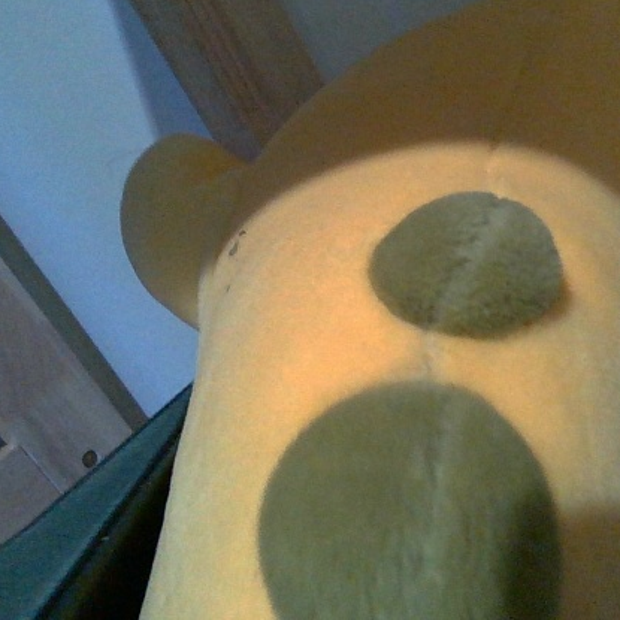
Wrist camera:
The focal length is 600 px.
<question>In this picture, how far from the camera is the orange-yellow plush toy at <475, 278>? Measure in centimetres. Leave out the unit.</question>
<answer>6.3</answer>
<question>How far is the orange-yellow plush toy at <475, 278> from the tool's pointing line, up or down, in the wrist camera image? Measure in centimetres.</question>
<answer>3.7 up</answer>
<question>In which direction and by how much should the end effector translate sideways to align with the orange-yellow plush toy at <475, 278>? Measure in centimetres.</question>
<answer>0.5 to the right</answer>
